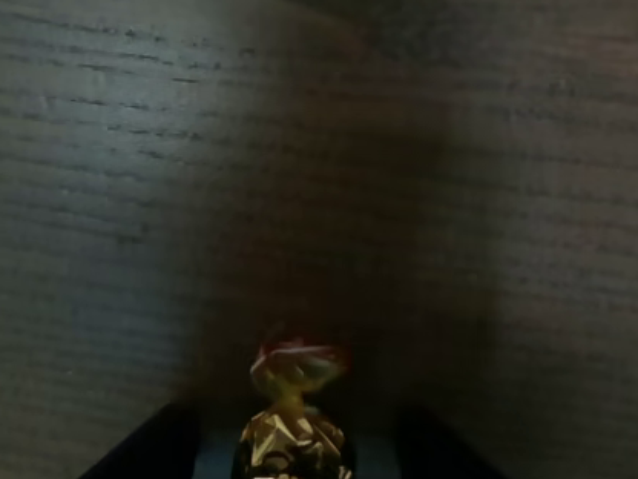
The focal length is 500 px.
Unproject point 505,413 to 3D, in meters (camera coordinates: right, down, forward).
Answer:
(0.036, 0.033, 0.096)

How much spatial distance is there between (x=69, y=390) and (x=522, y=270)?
88 mm

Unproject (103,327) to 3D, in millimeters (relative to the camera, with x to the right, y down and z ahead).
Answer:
(-40, 16, 92)

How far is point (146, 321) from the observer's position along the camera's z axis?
0.300 feet

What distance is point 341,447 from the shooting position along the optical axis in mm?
84

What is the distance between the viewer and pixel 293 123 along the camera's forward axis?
83 mm

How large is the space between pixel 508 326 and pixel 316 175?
0.044 meters

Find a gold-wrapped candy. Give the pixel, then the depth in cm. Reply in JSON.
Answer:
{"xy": [293, 462], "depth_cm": 8.0}

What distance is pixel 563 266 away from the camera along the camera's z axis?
0.089m

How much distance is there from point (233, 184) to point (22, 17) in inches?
1.65

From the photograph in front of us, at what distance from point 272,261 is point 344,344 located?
2.0 centimetres

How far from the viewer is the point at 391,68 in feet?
0.265

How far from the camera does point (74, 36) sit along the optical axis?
79 mm

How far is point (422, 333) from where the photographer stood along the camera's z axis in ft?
0.302

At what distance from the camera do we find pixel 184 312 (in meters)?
0.091
